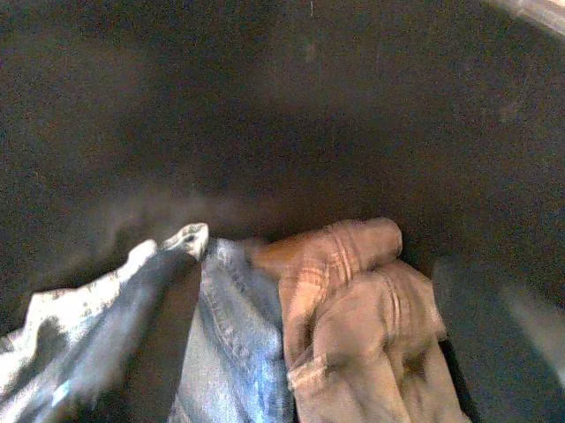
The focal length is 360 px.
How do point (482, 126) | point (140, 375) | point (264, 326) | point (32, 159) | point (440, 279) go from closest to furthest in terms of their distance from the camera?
point (140, 375), point (440, 279), point (482, 126), point (32, 159), point (264, 326)

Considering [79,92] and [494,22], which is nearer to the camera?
[494,22]

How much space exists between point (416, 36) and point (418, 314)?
4.80 inches

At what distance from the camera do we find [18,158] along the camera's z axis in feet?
0.490

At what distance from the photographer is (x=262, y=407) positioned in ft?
0.542

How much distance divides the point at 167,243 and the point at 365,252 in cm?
14.8

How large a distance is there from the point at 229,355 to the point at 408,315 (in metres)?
0.093

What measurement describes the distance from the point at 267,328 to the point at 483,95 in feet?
0.468

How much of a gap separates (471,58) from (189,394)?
198 millimetres

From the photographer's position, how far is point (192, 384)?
0.633 ft

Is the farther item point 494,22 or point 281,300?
point 281,300

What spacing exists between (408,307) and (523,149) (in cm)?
8.7

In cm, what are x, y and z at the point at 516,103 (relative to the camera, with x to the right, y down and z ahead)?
(7.1, -3.3, 10.9)

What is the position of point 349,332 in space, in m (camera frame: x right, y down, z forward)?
(0.030, 0.057, 0.168)

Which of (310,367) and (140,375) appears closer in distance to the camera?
(140,375)

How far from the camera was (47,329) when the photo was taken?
0.202 meters

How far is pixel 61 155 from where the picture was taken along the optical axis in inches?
6.33

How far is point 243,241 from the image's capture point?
0.287 metres

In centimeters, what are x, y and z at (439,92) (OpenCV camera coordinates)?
(5.4, -4.1, 12.4)

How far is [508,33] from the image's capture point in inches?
3.81

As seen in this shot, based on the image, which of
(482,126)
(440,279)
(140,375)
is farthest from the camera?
(482,126)

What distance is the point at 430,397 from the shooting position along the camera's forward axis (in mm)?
181

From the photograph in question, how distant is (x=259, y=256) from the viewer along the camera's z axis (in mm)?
281
